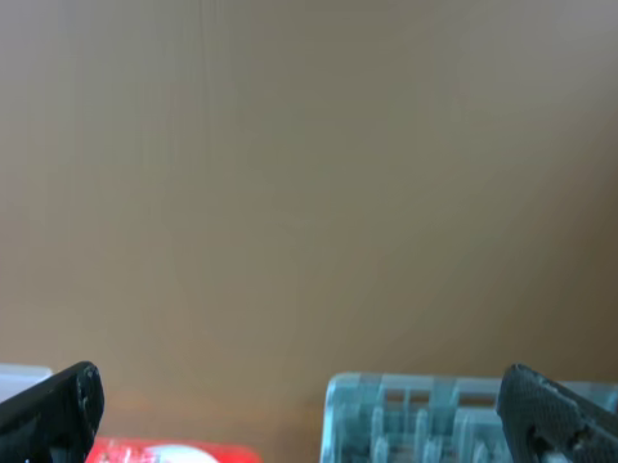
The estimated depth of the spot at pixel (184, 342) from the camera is 64.8 cm.
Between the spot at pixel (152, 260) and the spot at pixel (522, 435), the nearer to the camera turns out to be the spot at pixel (522, 435).
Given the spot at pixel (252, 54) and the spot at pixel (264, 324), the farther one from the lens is the spot at pixel (264, 324).
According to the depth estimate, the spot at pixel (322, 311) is 60.5 cm from the camera.
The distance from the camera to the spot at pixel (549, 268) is 54.7 cm.
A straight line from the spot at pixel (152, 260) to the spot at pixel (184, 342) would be 13.9 cm long.
